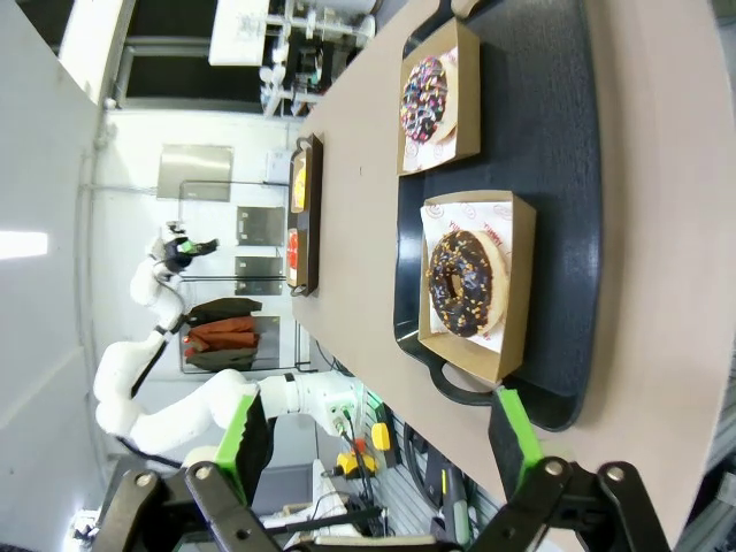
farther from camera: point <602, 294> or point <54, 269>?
point <54, 269>
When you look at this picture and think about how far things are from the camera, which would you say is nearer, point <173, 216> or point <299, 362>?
point <173, 216>
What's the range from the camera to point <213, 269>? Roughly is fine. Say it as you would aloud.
four hundred thirteen centimetres
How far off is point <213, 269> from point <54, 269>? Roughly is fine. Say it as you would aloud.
one hundred sixty-seven centimetres
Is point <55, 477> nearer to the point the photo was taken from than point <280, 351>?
yes
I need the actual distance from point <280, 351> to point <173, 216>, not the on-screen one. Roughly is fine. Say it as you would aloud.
one hundred eighty-four centimetres
